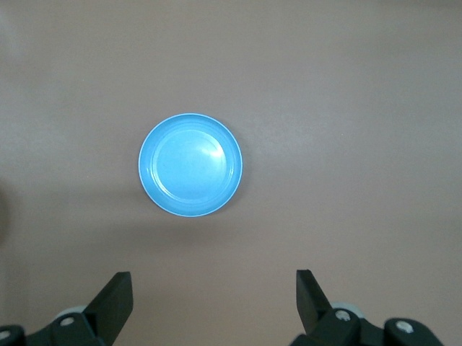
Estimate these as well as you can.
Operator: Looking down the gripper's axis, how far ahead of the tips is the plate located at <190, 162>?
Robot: About 39 centimeters, forward only.
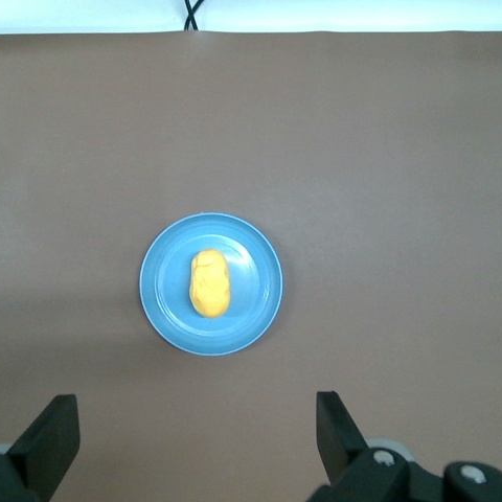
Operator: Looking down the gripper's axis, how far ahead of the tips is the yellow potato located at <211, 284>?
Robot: About 36 centimeters, forward only.
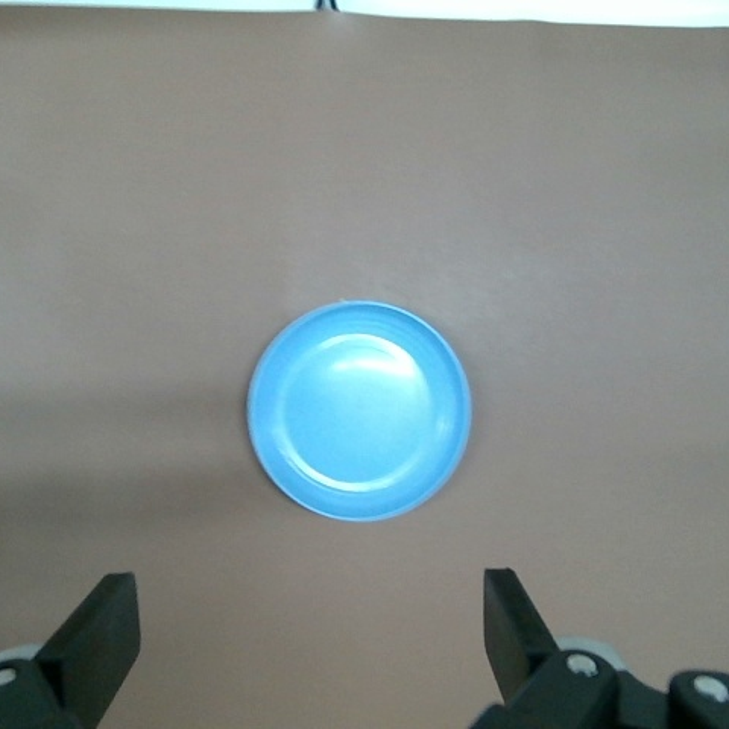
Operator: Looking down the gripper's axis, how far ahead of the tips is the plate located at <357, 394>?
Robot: About 38 centimeters, forward only.
